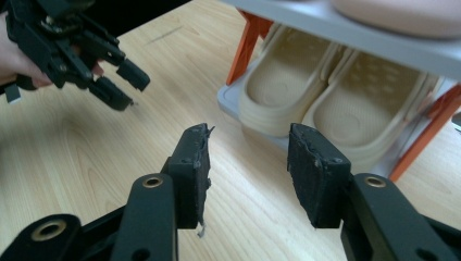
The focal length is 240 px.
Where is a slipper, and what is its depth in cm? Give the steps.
Position in the image: (376, 95)
Opposite edges: (328, 82), (402, 129)
Size in pixels = sqrt((402 - 328)^2 + (129 - 82)^2) = 88 px
Actual size ≈ 8.5 cm
Depth = focal length * actual size / size in pixels = 240 * 8.5 / 88 = 23.2 cm
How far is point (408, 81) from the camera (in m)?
0.239
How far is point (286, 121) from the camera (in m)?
0.259
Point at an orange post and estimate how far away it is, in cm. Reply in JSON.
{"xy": [447, 104], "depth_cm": 20.9}
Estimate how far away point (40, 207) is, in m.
0.281
